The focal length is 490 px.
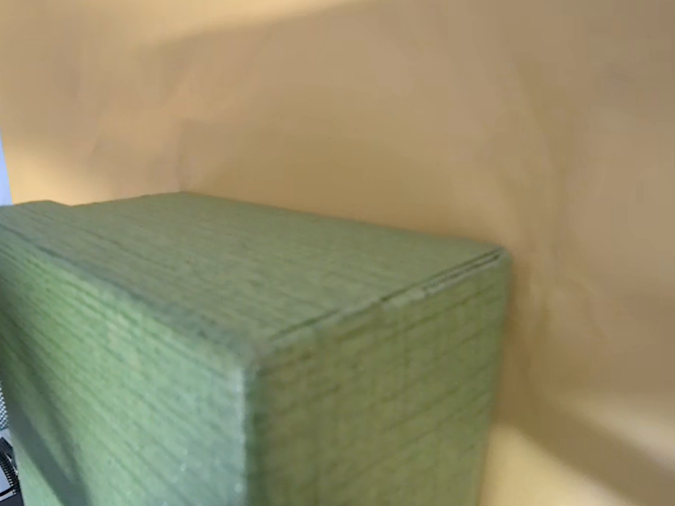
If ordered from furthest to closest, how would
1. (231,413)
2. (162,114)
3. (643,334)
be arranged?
1. (162,114)
2. (643,334)
3. (231,413)

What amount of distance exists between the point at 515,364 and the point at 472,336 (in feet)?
0.069

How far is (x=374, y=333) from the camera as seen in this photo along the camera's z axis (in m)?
0.079

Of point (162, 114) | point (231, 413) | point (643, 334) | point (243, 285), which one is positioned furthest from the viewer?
point (162, 114)

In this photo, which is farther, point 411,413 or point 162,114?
point 162,114

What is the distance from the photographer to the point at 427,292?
90mm

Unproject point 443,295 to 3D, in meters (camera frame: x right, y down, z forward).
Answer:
(0.018, 0.008, 0.094)

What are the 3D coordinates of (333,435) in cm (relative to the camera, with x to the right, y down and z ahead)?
(-0.1, 2.6, 7.4)

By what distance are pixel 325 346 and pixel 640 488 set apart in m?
0.080

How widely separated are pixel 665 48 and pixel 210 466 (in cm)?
9.7

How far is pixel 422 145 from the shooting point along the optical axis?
126 mm

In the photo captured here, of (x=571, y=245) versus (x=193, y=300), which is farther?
(x=571, y=245)

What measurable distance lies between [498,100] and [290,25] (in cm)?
6.3

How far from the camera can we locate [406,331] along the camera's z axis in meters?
0.086

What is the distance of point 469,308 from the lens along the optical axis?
0.335 ft

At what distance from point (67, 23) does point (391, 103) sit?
0.186 m

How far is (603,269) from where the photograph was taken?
0.107m

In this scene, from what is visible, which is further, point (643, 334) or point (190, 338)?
point (643, 334)

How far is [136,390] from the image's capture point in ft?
0.260

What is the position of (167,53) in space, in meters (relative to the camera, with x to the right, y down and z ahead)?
(-0.064, -0.068, 0.182)

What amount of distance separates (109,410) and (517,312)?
0.089 m

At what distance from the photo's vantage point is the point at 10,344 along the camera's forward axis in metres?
0.128

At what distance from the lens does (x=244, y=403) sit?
2.42 inches
